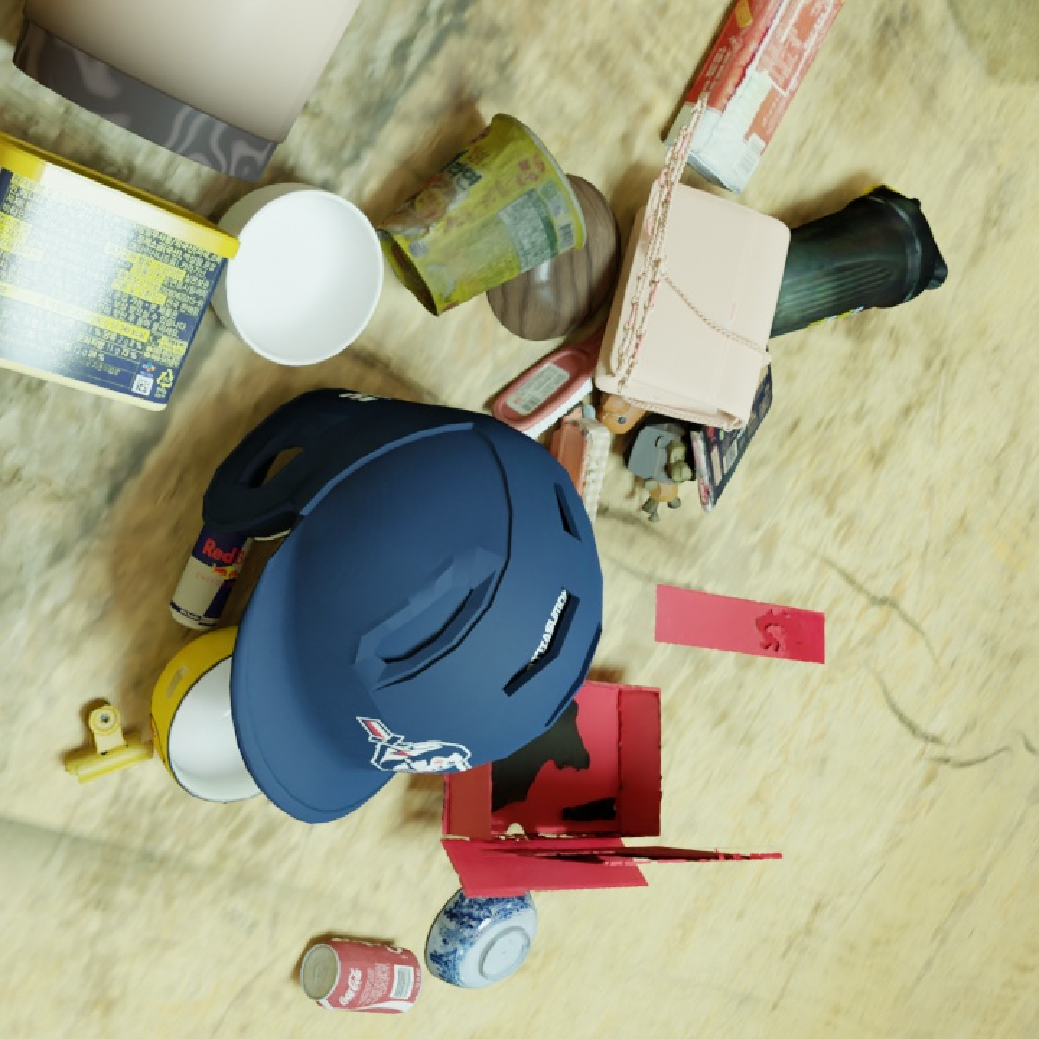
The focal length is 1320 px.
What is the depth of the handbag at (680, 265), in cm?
88.9
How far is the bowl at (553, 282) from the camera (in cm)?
93.1
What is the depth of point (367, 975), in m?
1.05
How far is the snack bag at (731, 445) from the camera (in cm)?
107.4
